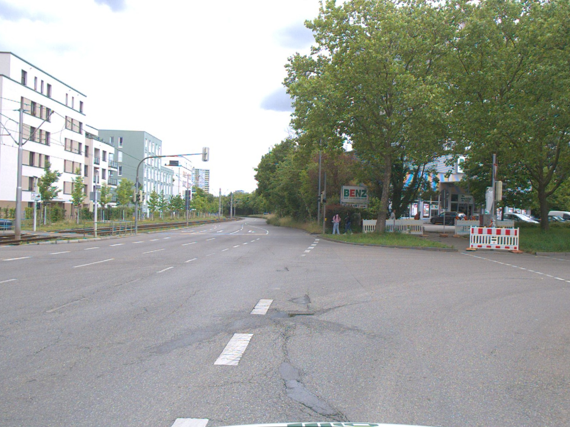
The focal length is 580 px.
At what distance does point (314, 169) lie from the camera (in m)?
51.4

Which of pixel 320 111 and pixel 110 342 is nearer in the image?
pixel 110 342

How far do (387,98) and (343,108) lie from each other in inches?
120

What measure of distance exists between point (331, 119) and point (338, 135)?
8.02 metres

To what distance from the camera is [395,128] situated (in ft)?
112

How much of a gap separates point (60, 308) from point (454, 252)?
19561 millimetres

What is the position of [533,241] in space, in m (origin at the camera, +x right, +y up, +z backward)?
(11.72, -1.27, -26.84)

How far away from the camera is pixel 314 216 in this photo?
172 feet

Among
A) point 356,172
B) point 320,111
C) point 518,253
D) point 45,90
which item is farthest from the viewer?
point 45,90

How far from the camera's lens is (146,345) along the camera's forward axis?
664cm

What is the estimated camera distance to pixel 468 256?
2264 centimetres

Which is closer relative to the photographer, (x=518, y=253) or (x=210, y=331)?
(x=210, y=331)

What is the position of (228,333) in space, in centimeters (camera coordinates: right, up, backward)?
(-70, -142, -716)

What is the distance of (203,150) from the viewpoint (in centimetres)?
4354

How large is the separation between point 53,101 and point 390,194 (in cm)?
5123

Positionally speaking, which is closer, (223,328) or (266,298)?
(223,328)

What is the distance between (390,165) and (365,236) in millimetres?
4894

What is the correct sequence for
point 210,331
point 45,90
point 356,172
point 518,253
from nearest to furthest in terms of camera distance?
point 210,331 → point 518,253 → point 356,172 → point 45,90

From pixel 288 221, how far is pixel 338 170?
706 inches

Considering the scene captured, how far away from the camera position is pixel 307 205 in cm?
5280

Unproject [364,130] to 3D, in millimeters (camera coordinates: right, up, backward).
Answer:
(5688, 5713, -41059)

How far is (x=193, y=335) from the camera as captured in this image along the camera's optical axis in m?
7.11

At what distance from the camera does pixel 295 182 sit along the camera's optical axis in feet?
177
